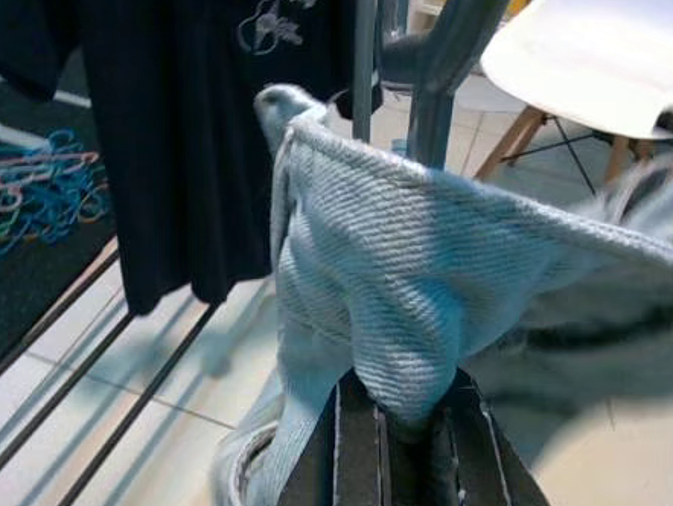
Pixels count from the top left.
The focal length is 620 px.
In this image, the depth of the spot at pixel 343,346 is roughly 9.5 centimetres.
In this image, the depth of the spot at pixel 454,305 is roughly 7.8 centimetres.
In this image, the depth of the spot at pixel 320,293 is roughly 9.3 centimetres.
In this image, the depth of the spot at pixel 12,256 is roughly 112.2 centimetres.
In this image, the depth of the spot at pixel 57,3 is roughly 63.0 centimetres.
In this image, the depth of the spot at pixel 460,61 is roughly 8.3 centimetres.
